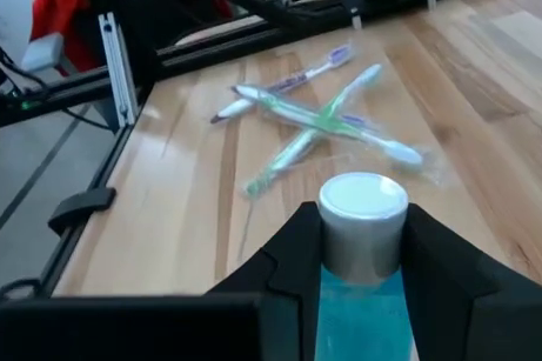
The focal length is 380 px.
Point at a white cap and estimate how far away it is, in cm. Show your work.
Position in the image: (363, 201)
Edge pixels: (363, 173), (363, 283)
Span in the image = 283 - 173 = 110 px
Actual span ~ 2.9 cm
Distance from the camera = focal length * actual span / span in the image = 380 * 2.9 / 110 = 10.0 cm
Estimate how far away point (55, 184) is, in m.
2.05
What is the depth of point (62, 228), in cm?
35.3
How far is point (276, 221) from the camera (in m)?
0.29
